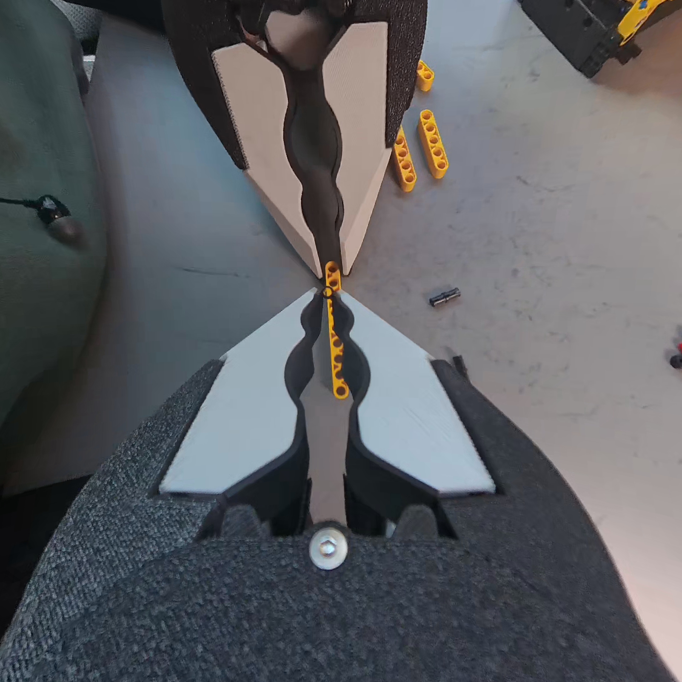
| distance between point (510,347) and point (514,157) (millimetres) | 113 |
| point (643,167)/point (349,67) farther from lens | point (643,167) |
| more distant of point (510,347) / point (467,423) | point (510,347) |
| point (139,336) observed depth (millimetres) | 182 |
| point (514,157) camera range (millimetres) | 199 |
| point (250,302) depth (from camera) (millimetres) | 185 |
| point (139,336) → point (250,302) length (millimetres) | 62 |
